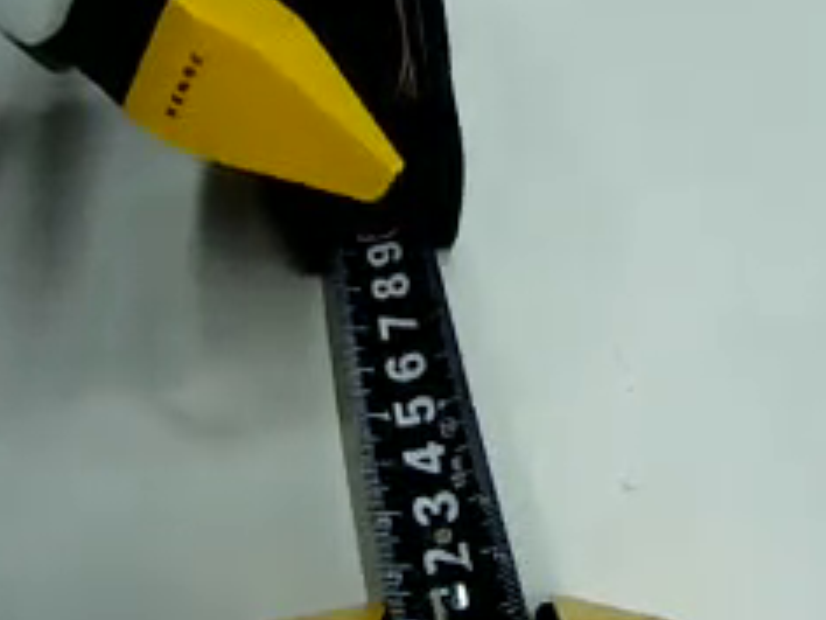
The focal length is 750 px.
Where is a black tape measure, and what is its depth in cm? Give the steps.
Pixel: (428, 502)
Opposite edges: (351, 478), (479, 445)
Span in the image = √((479 − 351)² + (478 − 445)²) = 132 px
True span ≈ 2.4 cm
Distance = focal length × true span / span in the image = 750 × 2.4 / 132 = 13.6 cm
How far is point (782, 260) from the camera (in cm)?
16.6
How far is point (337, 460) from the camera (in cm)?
14.4
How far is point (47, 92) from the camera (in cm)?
22.9
